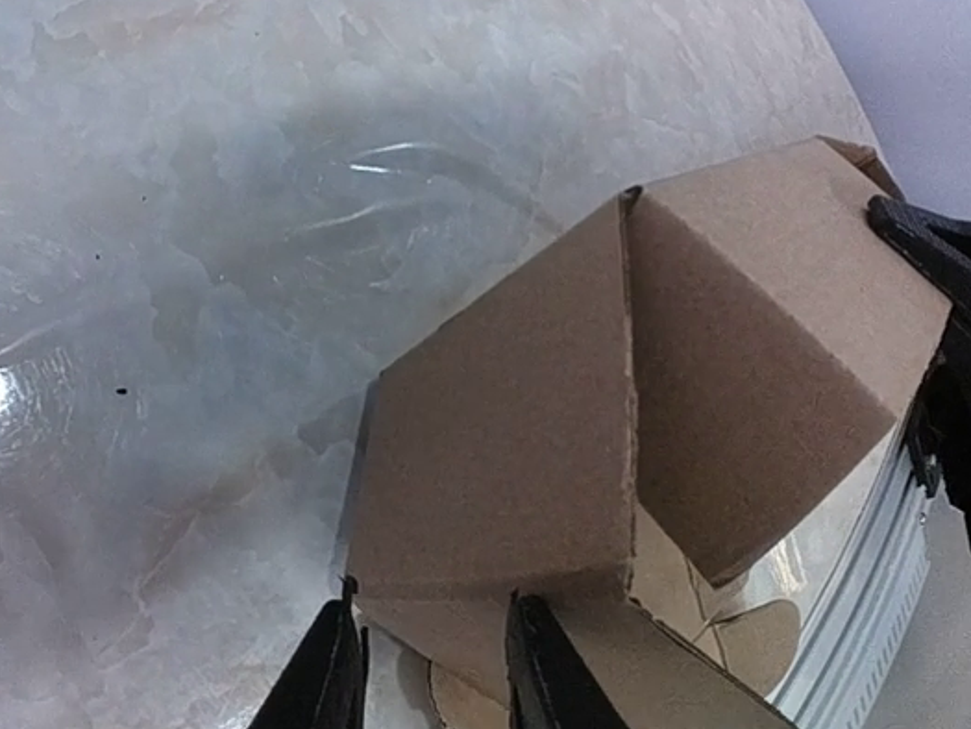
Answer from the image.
<question>Determine the left-right offset of the box at pixel column 500, row 483 from the fingertips.</question>
<answer>0.5 inches to the right or so.</answer>
<question>How far must the jaws travel forward to reach the level of the box at pixel column 500, row 483?</question>
<answer>Something like 1.0 inches.</answer>
<question>Gripper-frame vertical error to the box at pixel column 500, row 483?</question>
<answer>Around 0.3 inches up, I think.</answer>
